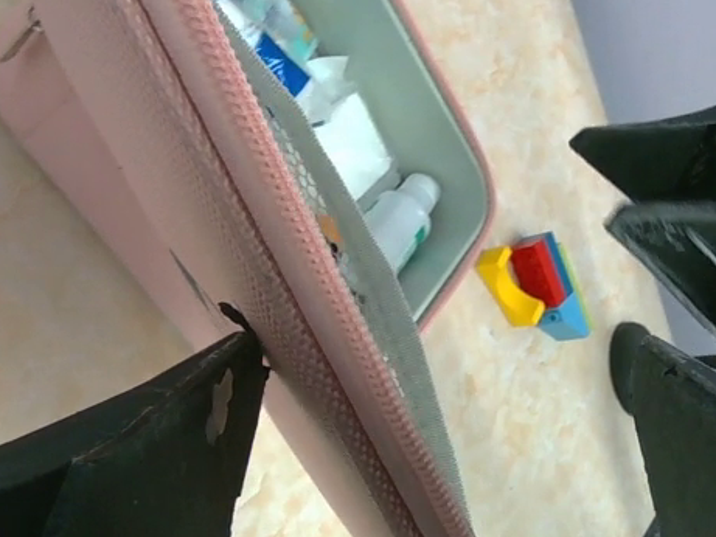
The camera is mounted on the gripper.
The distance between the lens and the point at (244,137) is 0.11m.
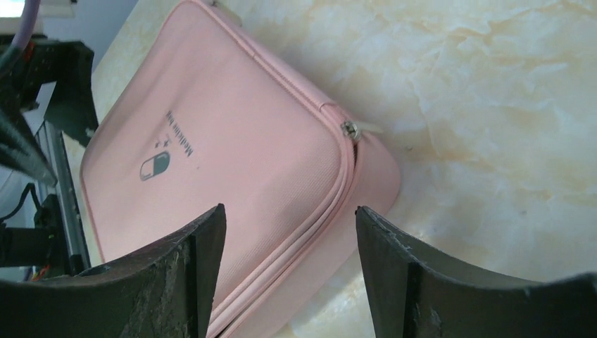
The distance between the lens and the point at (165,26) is 0.28m.
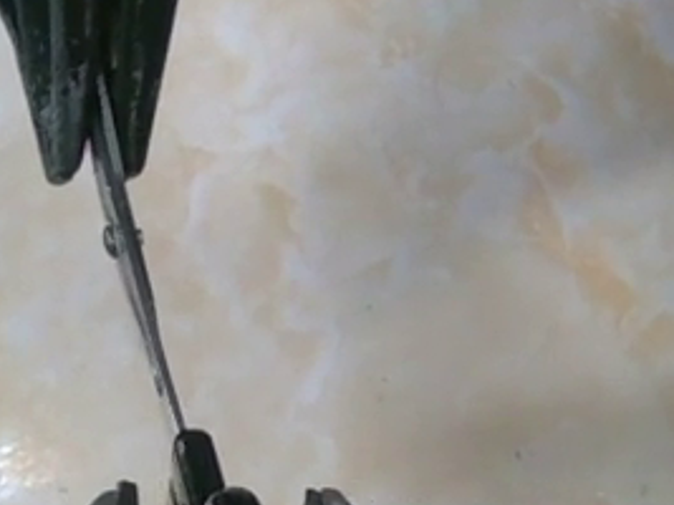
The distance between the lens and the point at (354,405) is 0.25m.
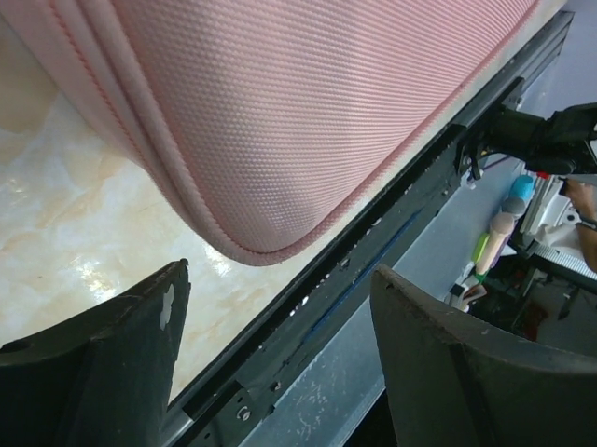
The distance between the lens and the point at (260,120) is 0.10m.
